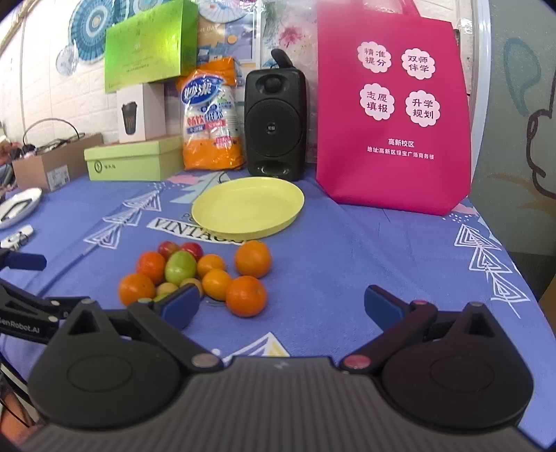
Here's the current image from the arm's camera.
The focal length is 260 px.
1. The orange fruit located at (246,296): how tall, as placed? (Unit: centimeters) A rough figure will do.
3cm
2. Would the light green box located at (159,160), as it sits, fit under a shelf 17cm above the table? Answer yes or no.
yes
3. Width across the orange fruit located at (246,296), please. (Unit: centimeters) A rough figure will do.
4cm
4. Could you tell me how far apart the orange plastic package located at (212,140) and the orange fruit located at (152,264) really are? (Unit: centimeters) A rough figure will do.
37cm
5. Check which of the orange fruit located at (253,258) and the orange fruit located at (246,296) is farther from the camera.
the orange fruit located at (253,258)
